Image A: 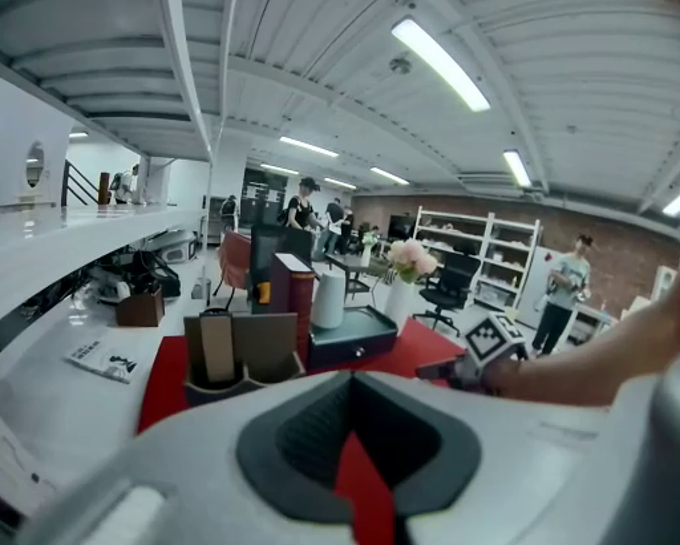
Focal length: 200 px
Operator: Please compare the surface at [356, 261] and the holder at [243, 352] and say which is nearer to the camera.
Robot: the holder at [243, 352]
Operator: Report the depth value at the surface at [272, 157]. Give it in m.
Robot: 4.67 metres
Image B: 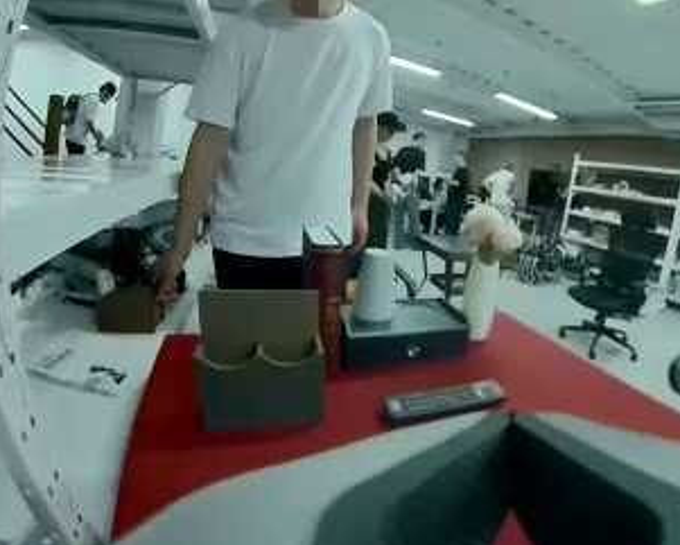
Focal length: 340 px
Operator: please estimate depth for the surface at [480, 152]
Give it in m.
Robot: 6.05 metres
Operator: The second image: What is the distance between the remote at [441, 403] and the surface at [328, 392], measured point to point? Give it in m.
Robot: 0.18 metres
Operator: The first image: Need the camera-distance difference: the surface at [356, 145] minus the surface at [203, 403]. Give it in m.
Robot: 3.75 metres
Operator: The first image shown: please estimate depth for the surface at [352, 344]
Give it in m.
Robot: 0.43 metres
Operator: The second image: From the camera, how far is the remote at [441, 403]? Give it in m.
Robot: 0.48 metres
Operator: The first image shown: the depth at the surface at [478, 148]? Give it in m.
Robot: 2.65 metres
